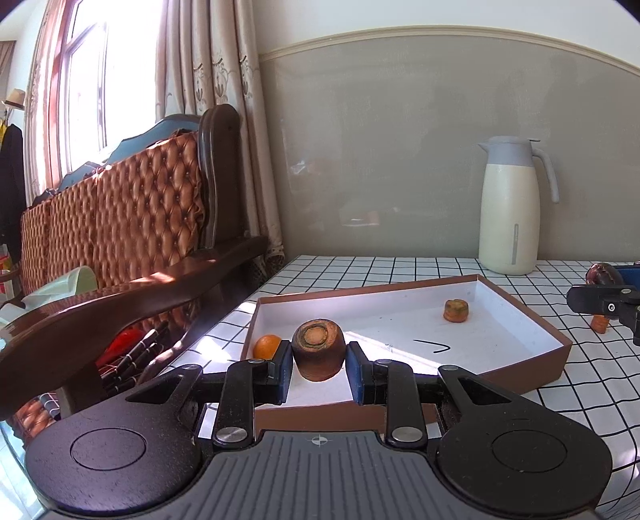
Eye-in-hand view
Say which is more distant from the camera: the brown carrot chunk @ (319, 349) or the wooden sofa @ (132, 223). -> the wooden sofa
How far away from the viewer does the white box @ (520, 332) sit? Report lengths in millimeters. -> 315 millimeters
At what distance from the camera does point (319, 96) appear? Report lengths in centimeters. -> 64.0 centimeters
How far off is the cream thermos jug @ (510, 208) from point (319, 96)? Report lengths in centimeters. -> 50.7 centimeters
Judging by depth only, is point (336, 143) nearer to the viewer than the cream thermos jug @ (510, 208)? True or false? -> false
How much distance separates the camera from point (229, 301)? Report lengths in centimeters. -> 62.3 centimeters
